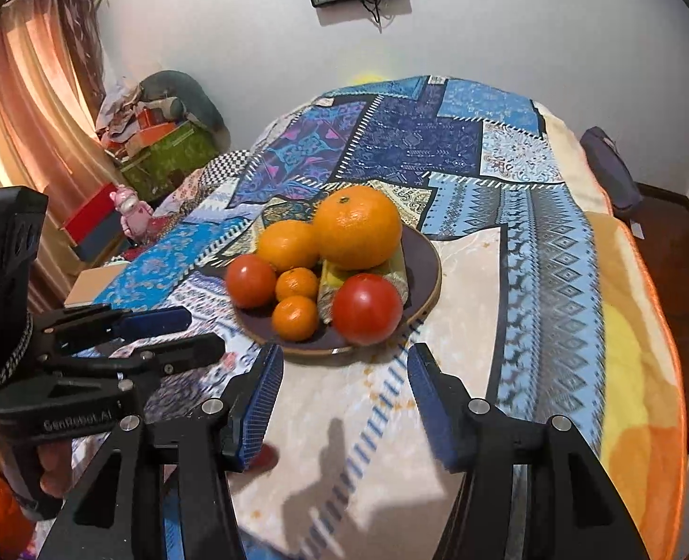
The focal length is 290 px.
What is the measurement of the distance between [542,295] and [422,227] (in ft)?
0.49

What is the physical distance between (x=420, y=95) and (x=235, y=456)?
24.78 inches

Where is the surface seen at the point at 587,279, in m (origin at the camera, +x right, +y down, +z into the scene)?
(0.188, -0.001, 0.169)

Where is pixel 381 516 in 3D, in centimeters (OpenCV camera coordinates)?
(2.1, 13.3, 12.4)

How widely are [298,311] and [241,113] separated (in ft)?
5.25

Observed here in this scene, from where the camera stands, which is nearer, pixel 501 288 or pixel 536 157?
pixel 501 288

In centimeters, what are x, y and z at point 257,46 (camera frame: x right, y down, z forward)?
(-43.0, -116.0, 105.8)

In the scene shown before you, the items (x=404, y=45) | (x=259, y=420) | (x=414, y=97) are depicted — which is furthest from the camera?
(x=404, y=45)

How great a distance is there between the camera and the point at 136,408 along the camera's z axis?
3.36 inches

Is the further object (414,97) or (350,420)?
(414,97)

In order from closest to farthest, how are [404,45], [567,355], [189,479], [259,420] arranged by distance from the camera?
[189,479] < [259,420] < [567,355] < [404,45]

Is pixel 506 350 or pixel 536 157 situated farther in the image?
pixel 536 157

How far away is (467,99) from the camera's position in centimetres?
44.5

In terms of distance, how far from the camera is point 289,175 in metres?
0.46

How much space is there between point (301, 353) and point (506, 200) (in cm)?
28.8

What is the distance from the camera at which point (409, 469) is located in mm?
142

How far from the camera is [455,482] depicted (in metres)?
0.13

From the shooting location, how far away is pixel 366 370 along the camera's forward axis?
20.0 centimetres

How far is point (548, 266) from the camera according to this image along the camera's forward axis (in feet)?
0.63

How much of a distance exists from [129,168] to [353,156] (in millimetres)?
1515

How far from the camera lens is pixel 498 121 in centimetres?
38.9

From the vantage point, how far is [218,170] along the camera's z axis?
888mm

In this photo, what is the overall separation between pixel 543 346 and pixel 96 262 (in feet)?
3.93
